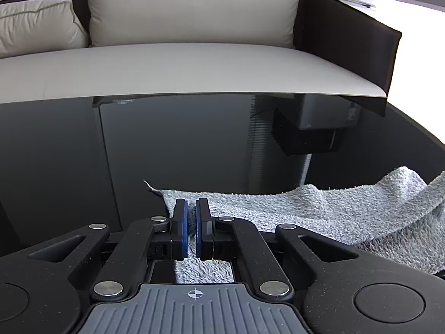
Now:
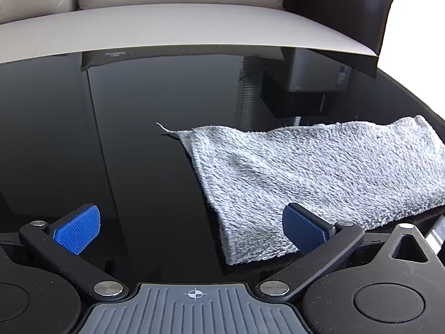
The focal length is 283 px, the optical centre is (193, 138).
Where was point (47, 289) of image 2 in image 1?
on the gripper
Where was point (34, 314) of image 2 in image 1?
on the gripper
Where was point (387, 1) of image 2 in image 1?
[395, 37]
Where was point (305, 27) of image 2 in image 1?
[313, 66]
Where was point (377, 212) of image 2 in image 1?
hidden
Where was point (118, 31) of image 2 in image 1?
[128, 73]
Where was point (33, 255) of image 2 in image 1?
on the gripper
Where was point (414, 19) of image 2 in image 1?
[423, 50]
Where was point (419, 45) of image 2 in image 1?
[428, 77]
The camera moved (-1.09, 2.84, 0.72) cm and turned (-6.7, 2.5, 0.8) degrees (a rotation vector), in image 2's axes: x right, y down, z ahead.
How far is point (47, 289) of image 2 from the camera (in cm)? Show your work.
Same point in image 1: it moves with the camera, so can't triangulate
Depth ≈ 5.5 cm
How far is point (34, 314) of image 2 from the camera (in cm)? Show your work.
Same point in image 1: it moves with the camera, so can't triangulate
Depth ≈ 4.6 cm
